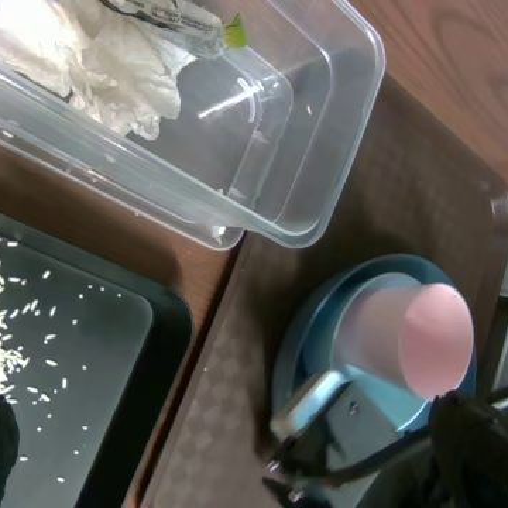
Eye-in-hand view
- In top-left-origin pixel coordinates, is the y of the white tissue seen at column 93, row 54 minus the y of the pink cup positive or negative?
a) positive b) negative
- b)
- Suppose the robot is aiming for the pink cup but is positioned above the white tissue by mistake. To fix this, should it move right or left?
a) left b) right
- b)
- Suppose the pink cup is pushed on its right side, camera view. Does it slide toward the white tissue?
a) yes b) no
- a)
